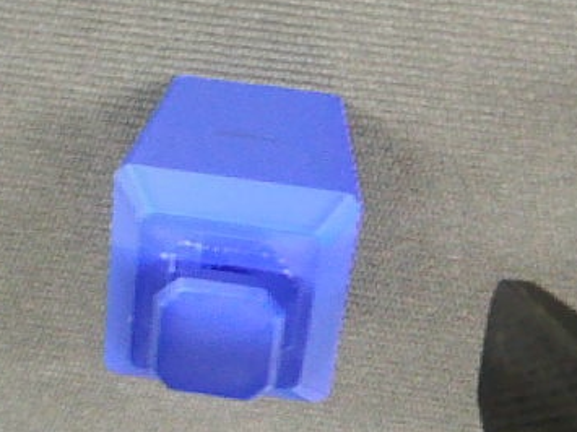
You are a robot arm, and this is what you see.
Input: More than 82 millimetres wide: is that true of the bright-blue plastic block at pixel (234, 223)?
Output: No.
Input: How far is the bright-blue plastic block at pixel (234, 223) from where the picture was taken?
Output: 6 inches from the camera.
